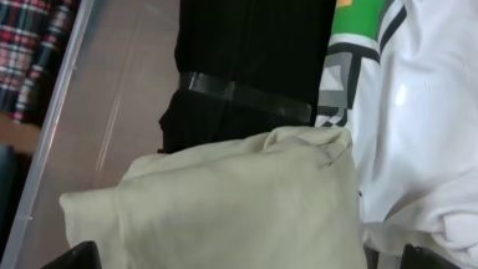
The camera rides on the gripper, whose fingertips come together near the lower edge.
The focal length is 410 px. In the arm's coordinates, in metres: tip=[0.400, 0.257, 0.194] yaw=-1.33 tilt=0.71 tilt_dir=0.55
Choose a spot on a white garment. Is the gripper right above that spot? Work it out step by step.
White garment: pixel (463, 116)
Where the gripper would land: (333, 230)
Gap right in the image ≈ 0.081 m
Gap up in the image ≈ 0.067 m
Image right, in the arm's axes = (cos(yaw), sin(yaw)) = (cos(-1.33), sin(-1.33)) = (0.238, -0.971)
Image up, in the arm's axes = (-sin(yaw), cos(yaw)) = (0.971, 0.238)
Move = gap right × image right + gap up × image up = 0.081 × (0.238, -0.971) + 0.067 × (0.971, 0.238) = (0.084, -0.063) m
Goal = tip + move = (0.400, 0.257) + (0.084, -0.063) = (0.484, 0.194) m
Distance to move = √(0.084² + (-0.063)²) = 0.105 m
Lined up (within 0.02 m)? 0.105 ≥ 0.02, so no
